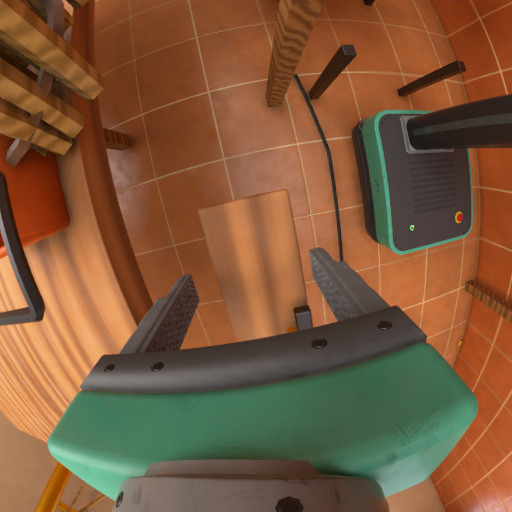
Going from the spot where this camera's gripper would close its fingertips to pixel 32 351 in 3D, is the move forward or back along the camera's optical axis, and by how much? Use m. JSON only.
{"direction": "forward", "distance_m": 0.061}

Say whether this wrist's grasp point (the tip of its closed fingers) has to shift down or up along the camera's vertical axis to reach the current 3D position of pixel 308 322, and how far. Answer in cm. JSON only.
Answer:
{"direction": "down", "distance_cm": 3.9}

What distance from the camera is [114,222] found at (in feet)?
0.719

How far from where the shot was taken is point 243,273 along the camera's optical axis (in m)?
0.195

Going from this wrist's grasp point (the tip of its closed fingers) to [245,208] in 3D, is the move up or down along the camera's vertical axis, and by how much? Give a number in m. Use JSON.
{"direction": "up", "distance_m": 0.051}

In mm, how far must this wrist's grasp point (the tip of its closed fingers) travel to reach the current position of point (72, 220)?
181

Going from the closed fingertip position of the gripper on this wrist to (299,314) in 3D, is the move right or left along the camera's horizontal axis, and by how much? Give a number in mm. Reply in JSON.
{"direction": "right", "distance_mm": 38}

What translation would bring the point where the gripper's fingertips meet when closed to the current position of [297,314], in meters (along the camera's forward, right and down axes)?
(0.005, 0.036, 0.031)

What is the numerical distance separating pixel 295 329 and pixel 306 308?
0.080ft

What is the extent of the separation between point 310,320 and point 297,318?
11mm

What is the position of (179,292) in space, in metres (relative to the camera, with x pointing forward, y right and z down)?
(0.153, -0.050, 0.024)

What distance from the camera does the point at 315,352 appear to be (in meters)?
0.062

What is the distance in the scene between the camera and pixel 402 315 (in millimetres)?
65

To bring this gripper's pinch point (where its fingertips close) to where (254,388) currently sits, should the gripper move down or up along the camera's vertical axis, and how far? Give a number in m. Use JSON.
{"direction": "down", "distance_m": 0.017}

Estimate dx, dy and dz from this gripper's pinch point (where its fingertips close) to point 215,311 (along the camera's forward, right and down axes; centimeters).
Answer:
(94.0, -18.9, 24.7)

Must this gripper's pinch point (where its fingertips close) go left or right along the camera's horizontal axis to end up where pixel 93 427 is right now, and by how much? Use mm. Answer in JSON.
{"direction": "left", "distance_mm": 40}

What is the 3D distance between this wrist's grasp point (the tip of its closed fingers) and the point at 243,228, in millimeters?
37

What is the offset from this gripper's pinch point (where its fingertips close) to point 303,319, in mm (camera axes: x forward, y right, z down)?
(7, 42, 36)

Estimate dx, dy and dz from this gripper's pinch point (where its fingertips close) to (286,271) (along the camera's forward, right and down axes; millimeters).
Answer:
(9, 27, -3)
